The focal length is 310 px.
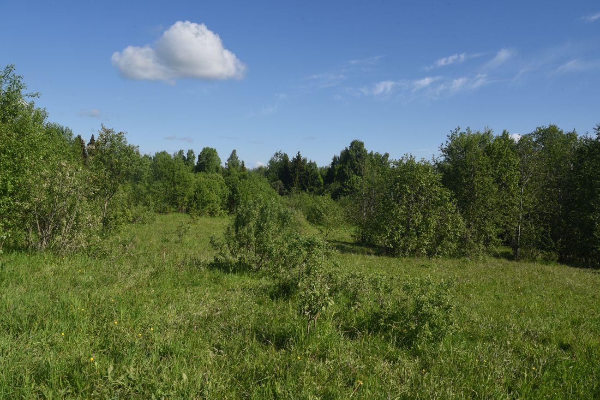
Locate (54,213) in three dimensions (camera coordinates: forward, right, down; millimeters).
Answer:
(9078, -7169, 405)

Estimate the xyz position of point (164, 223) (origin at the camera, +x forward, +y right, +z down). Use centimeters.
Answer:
(3516, -1538, 266)

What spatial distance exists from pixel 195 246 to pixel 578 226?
26.9 metres

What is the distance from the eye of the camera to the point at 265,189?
208ft

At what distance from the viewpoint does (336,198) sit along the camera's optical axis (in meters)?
69.0

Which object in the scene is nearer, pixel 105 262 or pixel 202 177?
pixel 105 262

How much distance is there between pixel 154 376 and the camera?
360 centimetres

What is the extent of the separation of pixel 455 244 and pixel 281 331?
18.6 meters

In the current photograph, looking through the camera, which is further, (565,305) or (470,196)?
(470,196)

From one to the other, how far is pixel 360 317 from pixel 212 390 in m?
3.54

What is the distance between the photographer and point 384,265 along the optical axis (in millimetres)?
15539

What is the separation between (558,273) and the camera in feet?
49.9

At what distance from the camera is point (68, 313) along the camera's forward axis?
16.1 feet

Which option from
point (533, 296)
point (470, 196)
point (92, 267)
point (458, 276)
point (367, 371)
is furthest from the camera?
point (470, 196)

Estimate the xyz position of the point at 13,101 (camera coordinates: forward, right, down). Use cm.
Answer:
(2139, -1975, -677)

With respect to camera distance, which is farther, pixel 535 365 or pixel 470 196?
pixel 470 196

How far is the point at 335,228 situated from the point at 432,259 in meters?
12.3

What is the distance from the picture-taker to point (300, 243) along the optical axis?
24.3 ft

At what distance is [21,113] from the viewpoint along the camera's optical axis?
2034 centimetres

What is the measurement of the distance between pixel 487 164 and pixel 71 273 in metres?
26.0

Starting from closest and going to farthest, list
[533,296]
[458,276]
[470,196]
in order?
[533,296] → [458,276] → [470,196]

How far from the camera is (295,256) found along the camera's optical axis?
360 inches

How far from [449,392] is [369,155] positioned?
2758 inches
